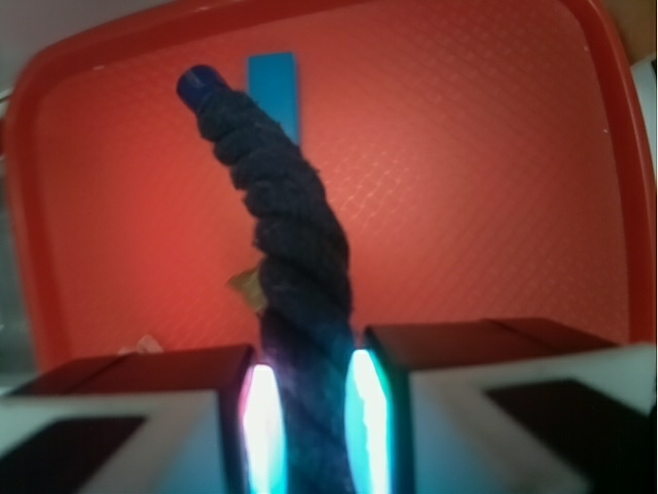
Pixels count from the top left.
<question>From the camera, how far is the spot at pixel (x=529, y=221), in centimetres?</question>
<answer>20.4 cm</answer>
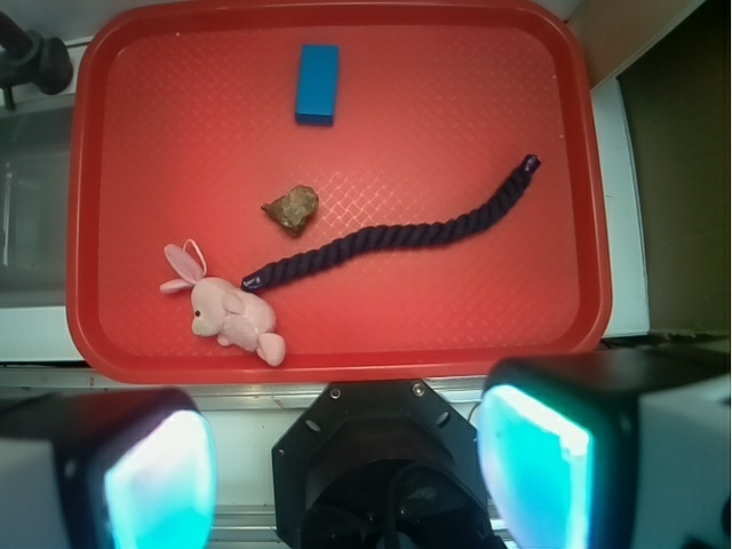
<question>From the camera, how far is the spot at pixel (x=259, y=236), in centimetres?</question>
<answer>29.6 cm</answer>
